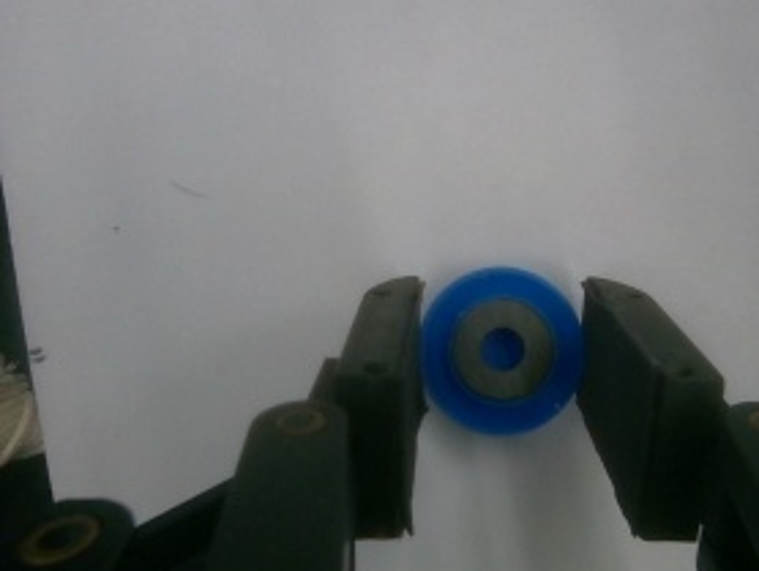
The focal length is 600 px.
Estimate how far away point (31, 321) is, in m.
0.118
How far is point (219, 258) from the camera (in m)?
0.119
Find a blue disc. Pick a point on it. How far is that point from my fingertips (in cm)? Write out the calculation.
Where the fingertips would meet: at (493, 318), depth ~ 11.2 cm
Blue disc: at (531, 392), depth ~ 8.8 cm
Ahead = object depth - fingertip depth = 8.8 - 11.2 = -2.4 cm
Right of the fingertips ~ 0.4 cm
Down from the fingertips ~ 0.9 cm
Distance = sqrt(ahead**2 + right**2 + down**2) = sqrt((-2.4)**2 + 0.4**2 + 0.9**2) = 2.6 cm
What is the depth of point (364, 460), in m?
0.071
